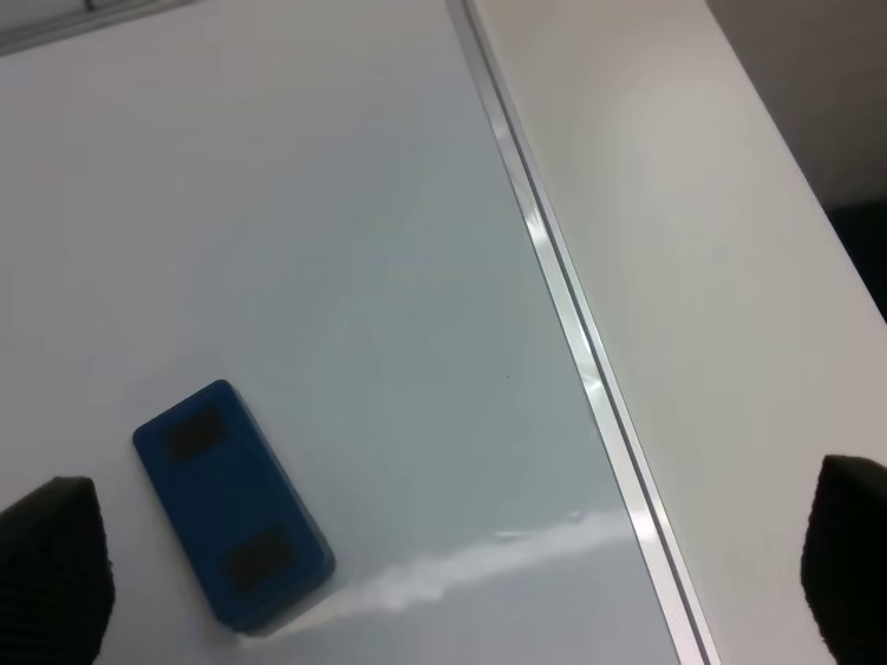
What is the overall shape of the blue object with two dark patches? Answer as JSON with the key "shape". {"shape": "rectangular"}
If the end effector travels 0.48 m straight along where it's pointed, does it stop short of the eraser near column 233, row 503? Yes or no? no
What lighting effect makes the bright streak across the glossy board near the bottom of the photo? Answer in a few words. Glare from reflected light
Exercise: find the lateral displacement from the fingertips to the eraser near column 233, row 503. Tell me briefly. Should be 0.101 m left.
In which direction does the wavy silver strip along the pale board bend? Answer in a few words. It isn't wavy; it's straight.
